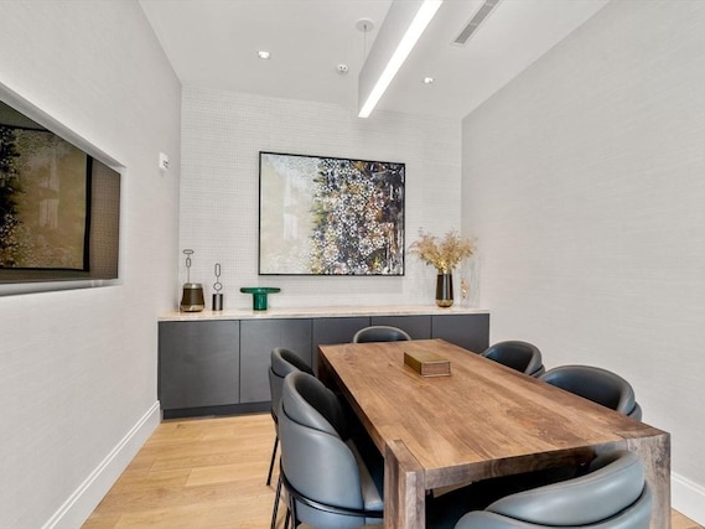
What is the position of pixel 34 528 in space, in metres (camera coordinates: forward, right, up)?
(1.52, -1.23, -1.02)

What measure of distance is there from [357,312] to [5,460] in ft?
8.14

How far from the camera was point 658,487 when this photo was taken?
1.08 metres

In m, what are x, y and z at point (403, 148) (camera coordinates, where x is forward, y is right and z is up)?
(4.22, 0.58, 1.31)

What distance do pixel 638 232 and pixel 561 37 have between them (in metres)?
1.65

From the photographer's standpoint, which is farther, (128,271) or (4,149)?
(128,271)

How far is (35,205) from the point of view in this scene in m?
1.45

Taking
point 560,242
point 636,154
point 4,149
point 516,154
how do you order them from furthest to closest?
point 516,154, point 560,242, point 636,154, point 4,149

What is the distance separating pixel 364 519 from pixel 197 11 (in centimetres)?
311

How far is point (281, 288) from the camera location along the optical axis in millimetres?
3895

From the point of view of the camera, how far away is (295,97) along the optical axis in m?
3.87

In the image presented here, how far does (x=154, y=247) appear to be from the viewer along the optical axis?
2.91 metres

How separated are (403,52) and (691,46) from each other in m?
1.54

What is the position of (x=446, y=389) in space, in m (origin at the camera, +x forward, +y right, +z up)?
(1.55, 0.39, -0.52)

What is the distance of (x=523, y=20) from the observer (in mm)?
2599

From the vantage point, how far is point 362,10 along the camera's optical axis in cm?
253

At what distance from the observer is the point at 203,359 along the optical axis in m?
3.17

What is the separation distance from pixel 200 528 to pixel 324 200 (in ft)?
9.45

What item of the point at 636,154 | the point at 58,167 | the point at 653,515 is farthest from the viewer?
the point at 636,154

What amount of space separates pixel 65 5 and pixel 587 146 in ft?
10.1

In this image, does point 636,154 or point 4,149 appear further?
point 636,154

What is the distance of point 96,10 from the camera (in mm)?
1969

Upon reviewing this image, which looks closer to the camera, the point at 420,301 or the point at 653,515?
the point at 653,515
